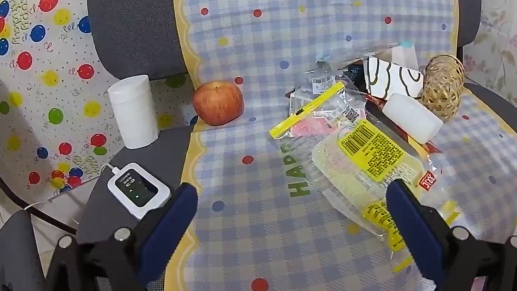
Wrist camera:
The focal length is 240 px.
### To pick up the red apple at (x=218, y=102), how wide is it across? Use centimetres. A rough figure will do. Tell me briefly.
The width of the red apple at (x=218, y=102) is 8 centimetres.

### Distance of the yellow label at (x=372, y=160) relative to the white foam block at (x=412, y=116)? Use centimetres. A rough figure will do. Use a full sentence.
The yellow label at (x=372, y=160) lies at a distance from the white foam block at (x=412, y=116) of about 8 centimetres.

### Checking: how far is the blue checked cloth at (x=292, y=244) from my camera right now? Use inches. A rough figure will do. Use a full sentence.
From the lens, the blue checked cloth at (x=292, y=244) is about 8 inches away.

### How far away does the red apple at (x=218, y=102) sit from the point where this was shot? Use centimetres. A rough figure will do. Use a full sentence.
From the lens, the red apple at (x=218, y=102) is about 35 centimetres away.

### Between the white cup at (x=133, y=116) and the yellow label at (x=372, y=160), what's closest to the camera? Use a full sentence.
In the depth comparison of the white cup at (x=133, y=116) and the yellow label at (x=372, y=160), the closer one is the yellow label.

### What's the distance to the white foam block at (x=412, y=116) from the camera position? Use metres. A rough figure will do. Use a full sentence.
The white foam block at (x=412, y=116) is at a depth of 0.26 metres.

